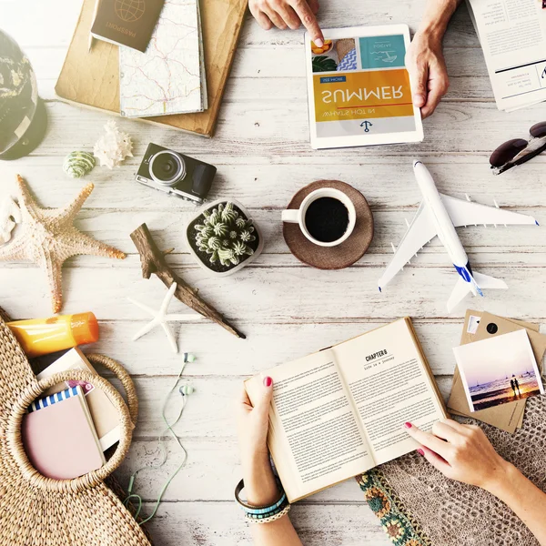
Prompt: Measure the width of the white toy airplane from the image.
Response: 21.9 centimeters

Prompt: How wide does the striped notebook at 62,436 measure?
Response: 10.3 centimeters

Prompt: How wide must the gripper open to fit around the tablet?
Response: 17.4 centimeters

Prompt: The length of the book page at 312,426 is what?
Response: 18.5 centimeters

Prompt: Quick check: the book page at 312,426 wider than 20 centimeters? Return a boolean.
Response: false

